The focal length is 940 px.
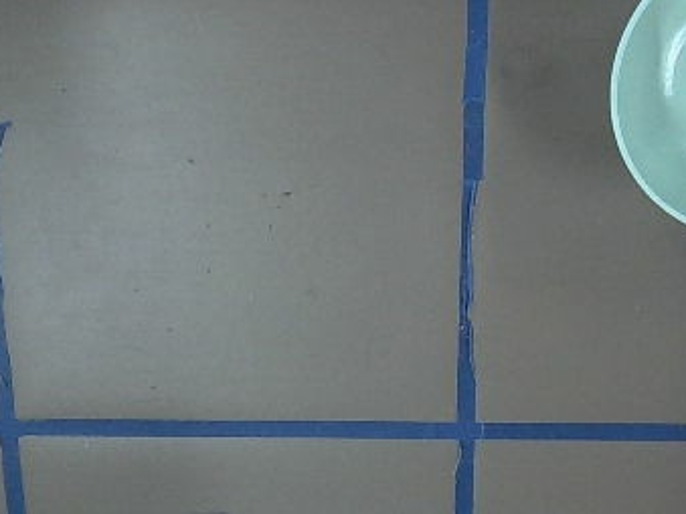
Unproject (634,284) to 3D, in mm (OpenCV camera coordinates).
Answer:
(151, 15, 475)

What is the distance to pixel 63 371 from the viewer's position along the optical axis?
0.523 m

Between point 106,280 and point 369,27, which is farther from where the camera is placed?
point 106,280

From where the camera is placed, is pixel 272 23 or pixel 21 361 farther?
pixel 21 361

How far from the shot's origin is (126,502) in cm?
54.4

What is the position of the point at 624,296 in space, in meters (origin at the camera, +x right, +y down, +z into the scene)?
(0.146, 0.021, 0.478)

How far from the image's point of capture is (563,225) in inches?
18.49

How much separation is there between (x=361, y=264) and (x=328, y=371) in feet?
0.206

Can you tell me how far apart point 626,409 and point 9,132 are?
34.9 cm

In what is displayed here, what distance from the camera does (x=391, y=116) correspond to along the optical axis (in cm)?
46.2

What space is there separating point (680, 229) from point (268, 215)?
8.32 inches

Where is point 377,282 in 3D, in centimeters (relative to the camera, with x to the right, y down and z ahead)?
(1.8, 1.3, 48.9)

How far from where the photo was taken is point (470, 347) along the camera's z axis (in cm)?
49.5

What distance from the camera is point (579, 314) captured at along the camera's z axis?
0.484 m

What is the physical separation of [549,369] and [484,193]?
0.103 metres

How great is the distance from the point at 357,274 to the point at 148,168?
0.386ft

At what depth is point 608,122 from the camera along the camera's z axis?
0.452 m

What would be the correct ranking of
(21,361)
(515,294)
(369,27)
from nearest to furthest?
(369,27), (515,294), (21,361)

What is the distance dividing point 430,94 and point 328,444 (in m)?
0.199

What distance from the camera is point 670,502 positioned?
511 millimetres

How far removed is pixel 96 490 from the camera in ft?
1.785

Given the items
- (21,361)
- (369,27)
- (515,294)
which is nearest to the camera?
(369,27)
